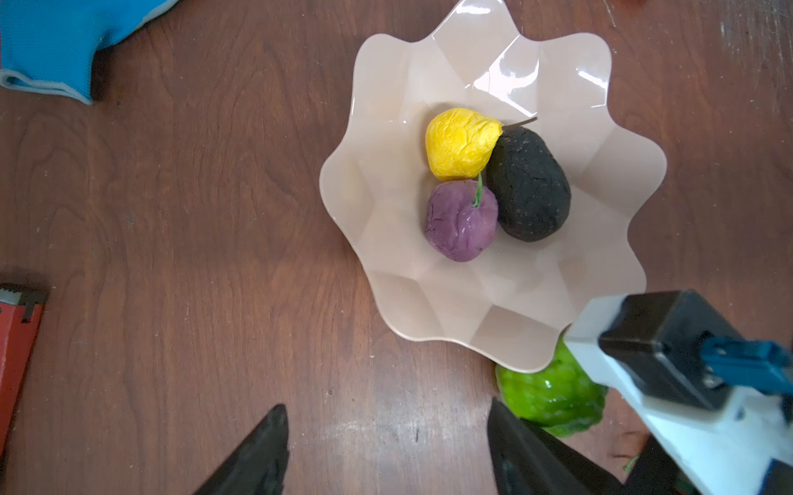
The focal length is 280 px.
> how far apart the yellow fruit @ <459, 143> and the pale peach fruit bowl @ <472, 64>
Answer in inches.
3.0 in
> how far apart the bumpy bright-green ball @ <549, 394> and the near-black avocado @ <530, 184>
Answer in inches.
5.5 in
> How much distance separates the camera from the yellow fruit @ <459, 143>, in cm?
21.2 cm
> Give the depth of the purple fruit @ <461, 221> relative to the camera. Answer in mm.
202 mm
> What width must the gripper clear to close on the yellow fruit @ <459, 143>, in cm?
5.4 cm
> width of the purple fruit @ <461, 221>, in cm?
5.4 cm
